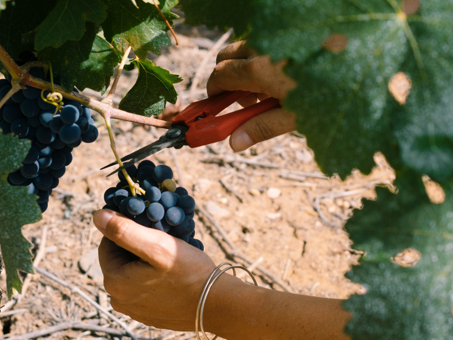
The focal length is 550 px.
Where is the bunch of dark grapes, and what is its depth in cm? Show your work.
Pixel: (41, 132)
Endpoints: (20, 56), (46, 208)
Size in the image = √((46 − 20)² + (208 − 56)²) = 154 px
Real size ≈ 13.9 cm
Depth = focal length × real size ÷ size in the image = 550 × 13.9 ÷ 154 = 49.6 cm
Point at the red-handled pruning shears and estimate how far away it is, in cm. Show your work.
Pixel: (202, 125)
Endpoints: (103, 167), (274, 98)
Size in the image = √((274 − 103)² + (167 − 98)²) = 184 px
Real size ≈ 18.5 cm
Depth = focal length × real size ÷ size in the image = 550 × 18.5 ÷ 184 = 55.3 cm
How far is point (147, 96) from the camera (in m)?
0.575
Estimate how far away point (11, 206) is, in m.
0.415
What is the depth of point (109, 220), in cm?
49.8
